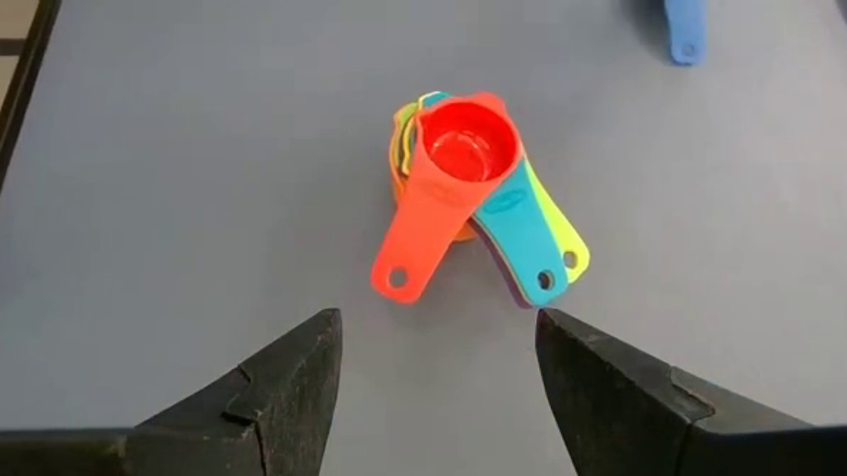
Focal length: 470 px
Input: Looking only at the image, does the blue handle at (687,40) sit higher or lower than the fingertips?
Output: higher
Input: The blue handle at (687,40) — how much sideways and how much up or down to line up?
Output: right by 23.3 cm, up by 9.2 cm
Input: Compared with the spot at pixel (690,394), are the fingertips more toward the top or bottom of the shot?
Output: top
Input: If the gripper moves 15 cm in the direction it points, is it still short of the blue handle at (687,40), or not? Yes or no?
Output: yes
